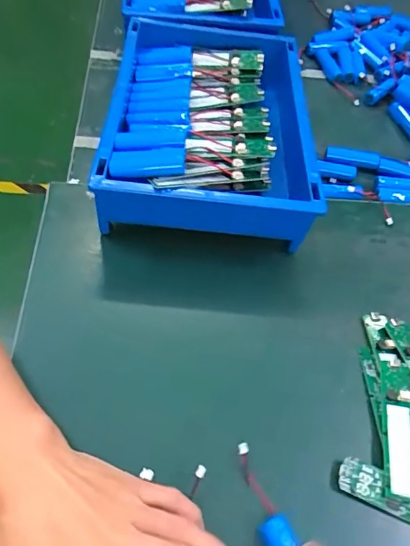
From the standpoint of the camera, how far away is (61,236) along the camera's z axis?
0.463 metres

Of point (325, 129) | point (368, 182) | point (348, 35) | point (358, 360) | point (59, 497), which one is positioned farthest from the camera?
point (348, 35)

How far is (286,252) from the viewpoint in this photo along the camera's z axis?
1.607ft

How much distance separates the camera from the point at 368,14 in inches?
30.04

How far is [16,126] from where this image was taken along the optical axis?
1.756 metres

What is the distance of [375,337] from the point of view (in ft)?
1.413

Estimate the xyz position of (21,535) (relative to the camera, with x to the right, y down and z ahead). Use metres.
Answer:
(-0.115, 0.164, 0.285)

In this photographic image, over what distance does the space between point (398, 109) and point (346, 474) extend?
0.512m

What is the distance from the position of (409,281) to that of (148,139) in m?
0.310

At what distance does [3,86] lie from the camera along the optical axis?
176.3cm

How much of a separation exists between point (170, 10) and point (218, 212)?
0.321m

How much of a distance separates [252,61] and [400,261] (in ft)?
0.963

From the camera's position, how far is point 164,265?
0.479 m

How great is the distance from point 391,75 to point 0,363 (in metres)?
0.649

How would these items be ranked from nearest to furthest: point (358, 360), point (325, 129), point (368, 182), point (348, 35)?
point (358, 360), point (368, 182), point (325, 129), point (348, 35)

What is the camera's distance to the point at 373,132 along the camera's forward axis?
0.618m

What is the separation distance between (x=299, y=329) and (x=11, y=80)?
5.884ft

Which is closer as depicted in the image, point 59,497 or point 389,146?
point 59,497

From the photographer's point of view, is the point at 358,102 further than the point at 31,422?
Yes

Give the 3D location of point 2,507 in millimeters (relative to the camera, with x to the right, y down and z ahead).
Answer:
(-131, 150, 292)

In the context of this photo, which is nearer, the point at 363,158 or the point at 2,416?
the point at 2,416

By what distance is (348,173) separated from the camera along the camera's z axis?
21.97 inches

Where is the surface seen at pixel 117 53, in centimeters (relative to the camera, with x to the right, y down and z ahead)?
(-12.6, -31.6, 63.0)
